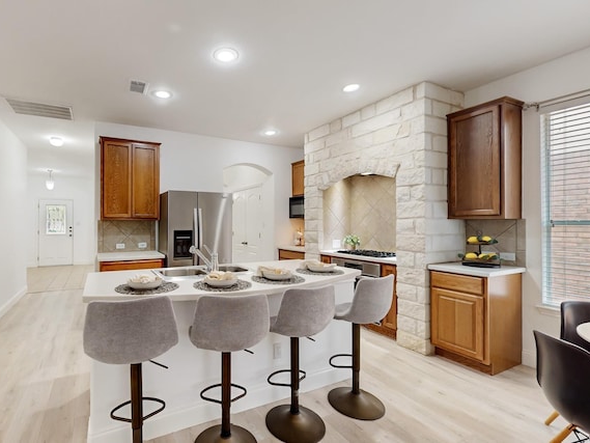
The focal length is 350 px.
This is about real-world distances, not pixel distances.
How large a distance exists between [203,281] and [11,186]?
4.92m

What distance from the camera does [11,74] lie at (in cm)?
314

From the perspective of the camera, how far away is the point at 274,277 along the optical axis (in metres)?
2.38

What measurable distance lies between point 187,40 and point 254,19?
23.9 inches

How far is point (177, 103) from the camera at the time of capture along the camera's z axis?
3966 mm

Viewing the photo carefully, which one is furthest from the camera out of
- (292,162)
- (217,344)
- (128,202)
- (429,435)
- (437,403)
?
(292,162)

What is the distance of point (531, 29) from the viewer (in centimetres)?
255

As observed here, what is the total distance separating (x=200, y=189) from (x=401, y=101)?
320 cm

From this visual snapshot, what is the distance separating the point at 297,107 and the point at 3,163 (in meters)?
4.21

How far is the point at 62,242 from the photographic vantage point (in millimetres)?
10202

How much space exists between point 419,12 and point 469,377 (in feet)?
9.51

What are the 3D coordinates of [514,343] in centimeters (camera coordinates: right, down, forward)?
(203, 113, 322)

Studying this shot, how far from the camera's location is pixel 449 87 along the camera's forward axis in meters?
3.62

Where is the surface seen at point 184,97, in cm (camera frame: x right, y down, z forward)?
(-122, -137, 378)

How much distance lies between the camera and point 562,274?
3036mm

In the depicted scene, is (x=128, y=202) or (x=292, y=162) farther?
(x=292, y=162)

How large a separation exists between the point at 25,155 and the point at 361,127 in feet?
19.7

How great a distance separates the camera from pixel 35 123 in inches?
187

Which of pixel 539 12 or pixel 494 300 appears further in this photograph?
pixel 494 300

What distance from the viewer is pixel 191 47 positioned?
2723 millimetres

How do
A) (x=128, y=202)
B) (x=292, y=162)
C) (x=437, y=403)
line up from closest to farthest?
(x=437, y=403) → (x=128, y=202) → (x=292, y=162)

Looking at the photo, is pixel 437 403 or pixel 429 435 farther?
pixel 437 403

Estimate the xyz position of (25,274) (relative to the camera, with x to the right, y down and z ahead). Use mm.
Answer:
(-5086, 998, 6417)
